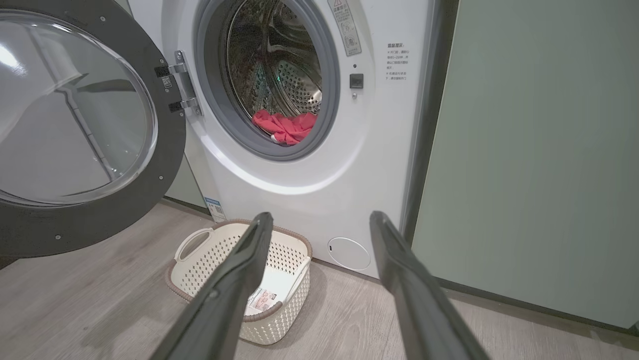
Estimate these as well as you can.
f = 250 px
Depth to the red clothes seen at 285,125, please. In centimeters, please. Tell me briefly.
62.2 centimetres, roughly.

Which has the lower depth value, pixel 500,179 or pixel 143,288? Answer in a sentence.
Pixel 500,179 is in front.

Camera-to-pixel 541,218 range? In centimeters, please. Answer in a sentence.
I'd estimate 40.1 centimetres.

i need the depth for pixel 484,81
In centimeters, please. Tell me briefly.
About 33.5 centimetres.

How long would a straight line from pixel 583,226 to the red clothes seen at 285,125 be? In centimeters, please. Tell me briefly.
About 61.9 centimetres.

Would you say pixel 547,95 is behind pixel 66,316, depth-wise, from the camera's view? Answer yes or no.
No.

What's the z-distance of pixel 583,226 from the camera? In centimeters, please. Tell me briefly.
Close to 38.0 centimetres.

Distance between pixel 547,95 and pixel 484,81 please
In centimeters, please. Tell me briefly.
8.1 centimetres

